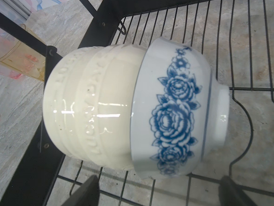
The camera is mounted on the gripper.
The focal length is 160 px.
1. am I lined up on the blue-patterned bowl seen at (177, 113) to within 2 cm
nope
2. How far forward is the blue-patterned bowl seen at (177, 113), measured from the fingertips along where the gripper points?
approx. 1.5 cm
